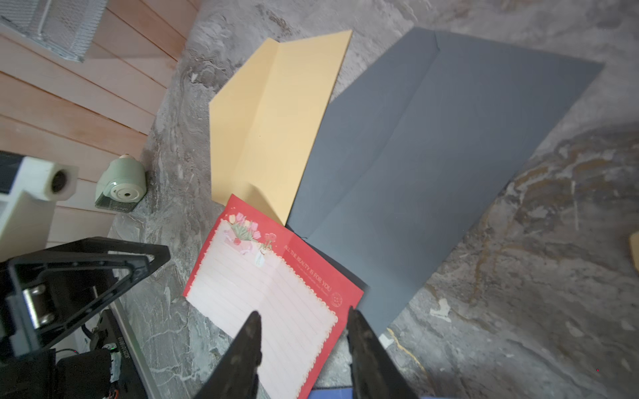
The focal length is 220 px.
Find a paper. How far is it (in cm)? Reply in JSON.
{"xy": [258, 269], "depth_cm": 24.1}
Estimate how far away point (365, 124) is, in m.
0.21
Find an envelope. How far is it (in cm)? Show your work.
Position in the image: (431, 130)
Edges: (352, 84), (492, 201)
Size in the image = √((492 - 352)² + (201 - 84)²) = 182 px
Actual size ≈ 15.4 cm
Distance = focal length · actual size / size in the image = 220 · 15.4 / 182 = 18.6 cm
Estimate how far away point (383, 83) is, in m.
0.21
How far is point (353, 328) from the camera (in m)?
0.08
